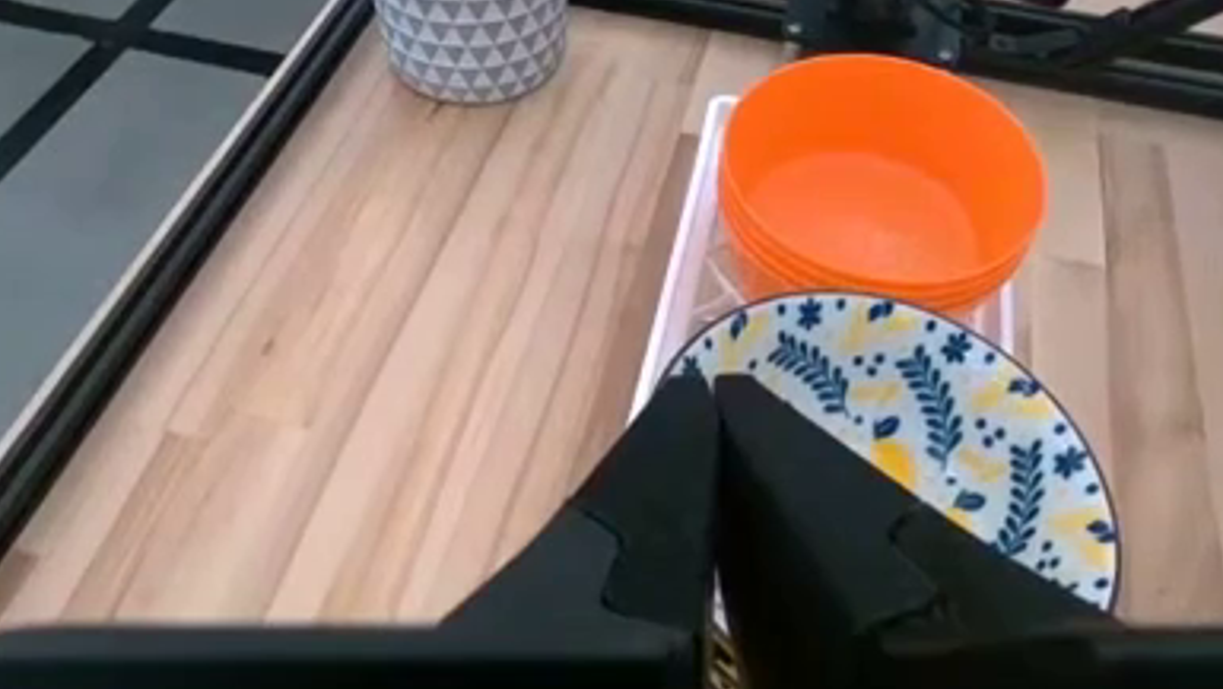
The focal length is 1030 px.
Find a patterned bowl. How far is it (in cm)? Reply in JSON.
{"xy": [881, 369], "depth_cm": 29.9}
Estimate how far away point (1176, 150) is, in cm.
70.4
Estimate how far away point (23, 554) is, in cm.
49.1
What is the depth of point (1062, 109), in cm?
72.9
